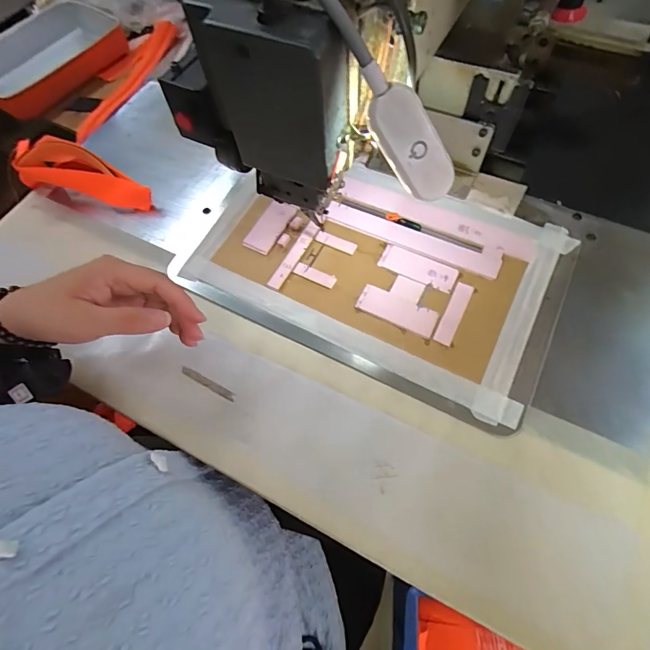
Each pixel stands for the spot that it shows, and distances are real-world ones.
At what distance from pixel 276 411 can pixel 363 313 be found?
128 millimetres

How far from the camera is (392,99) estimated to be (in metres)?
0.24

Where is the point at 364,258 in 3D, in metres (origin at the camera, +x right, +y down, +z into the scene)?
(0.043, -0.072, 0.437)

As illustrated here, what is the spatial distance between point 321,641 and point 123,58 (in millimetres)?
956

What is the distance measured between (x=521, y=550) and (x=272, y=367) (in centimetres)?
25.3

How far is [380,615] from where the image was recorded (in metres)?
0.98

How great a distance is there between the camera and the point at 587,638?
286mm

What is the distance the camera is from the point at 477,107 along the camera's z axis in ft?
1.39

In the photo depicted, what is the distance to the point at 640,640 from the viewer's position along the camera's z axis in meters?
0.28

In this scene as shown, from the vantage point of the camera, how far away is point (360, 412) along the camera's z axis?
1.195 feet

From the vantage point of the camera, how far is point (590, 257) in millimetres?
468

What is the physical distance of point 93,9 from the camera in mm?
738

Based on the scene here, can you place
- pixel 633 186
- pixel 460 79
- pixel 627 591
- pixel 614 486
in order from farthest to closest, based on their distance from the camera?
pixel 633 186, pixel 460 79, pixel 614 486, pixel 627 591

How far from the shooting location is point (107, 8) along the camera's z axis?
0.74m

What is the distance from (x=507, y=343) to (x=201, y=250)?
1.088 ft

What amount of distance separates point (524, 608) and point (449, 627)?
25.9 cm

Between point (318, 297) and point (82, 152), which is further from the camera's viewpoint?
point (82, 152)

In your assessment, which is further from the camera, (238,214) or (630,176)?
(630,176)

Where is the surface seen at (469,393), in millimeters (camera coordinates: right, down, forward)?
(130, 61, 362)

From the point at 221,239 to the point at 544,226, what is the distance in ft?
1.17

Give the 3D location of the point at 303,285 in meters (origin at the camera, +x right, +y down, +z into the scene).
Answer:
(-0.022, -0.041, 0.424)

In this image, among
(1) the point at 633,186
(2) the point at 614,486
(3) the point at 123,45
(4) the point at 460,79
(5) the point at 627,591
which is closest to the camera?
(5) the point at 627,591

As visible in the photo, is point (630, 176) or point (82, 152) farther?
point (630, 176)
